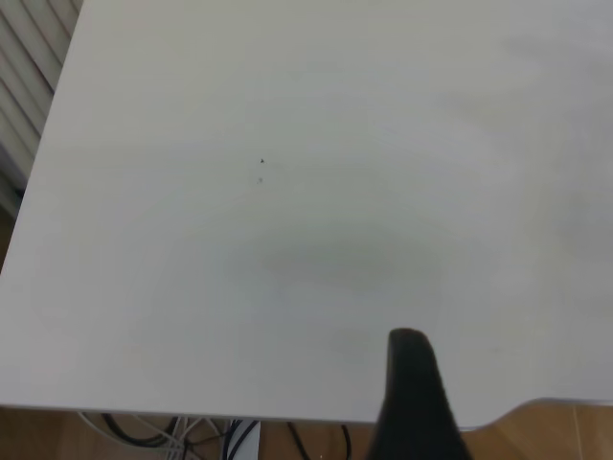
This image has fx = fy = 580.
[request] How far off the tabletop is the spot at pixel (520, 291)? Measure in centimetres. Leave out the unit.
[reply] 0.0
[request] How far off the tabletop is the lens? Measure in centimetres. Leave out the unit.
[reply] 46.9
